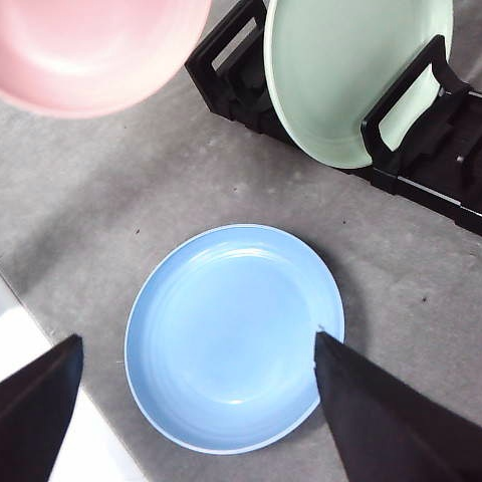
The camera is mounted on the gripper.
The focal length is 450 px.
Pushing the green plate at (x=334, y=52) rightward: does that bring it nearer the image centre? No.
Sorting the image centre and the rack at (x=457, y=161) by x descending, which comes first, the object or the centre? The object.
